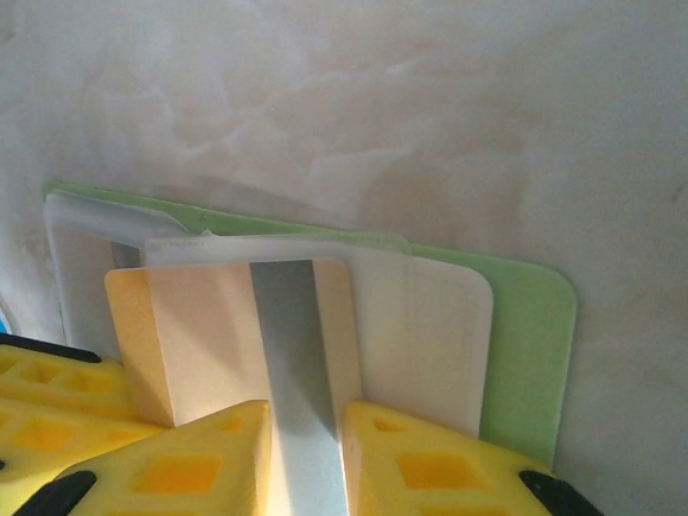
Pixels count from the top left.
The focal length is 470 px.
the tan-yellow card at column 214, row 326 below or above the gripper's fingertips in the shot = Above.
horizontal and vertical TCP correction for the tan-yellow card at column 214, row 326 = 20 millimeters to the left; 17 millimeters up.
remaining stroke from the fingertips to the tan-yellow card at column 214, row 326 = 10 millimeters.
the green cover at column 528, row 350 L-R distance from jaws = 32 millimeters to the right.
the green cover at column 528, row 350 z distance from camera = 70 millimeters.
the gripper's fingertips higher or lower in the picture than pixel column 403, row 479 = Higher.
